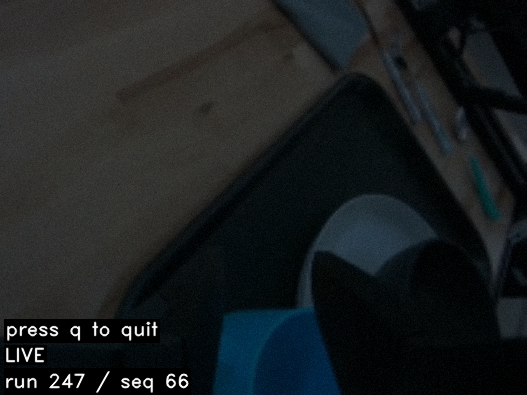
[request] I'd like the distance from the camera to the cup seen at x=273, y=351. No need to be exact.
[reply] 29 centimeters
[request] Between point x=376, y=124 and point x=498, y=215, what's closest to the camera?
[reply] Point x=376, y=124
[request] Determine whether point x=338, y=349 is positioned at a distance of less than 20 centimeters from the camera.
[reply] Yes
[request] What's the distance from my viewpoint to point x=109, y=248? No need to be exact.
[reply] 24 centimeters
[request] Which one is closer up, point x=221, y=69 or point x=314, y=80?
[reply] Point x=221, y=69
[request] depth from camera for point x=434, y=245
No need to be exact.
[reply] 33 centimeters
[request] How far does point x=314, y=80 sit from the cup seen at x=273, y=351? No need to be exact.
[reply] 31 centimeters
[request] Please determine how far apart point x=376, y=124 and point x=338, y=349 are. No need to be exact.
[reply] 43 centimeters
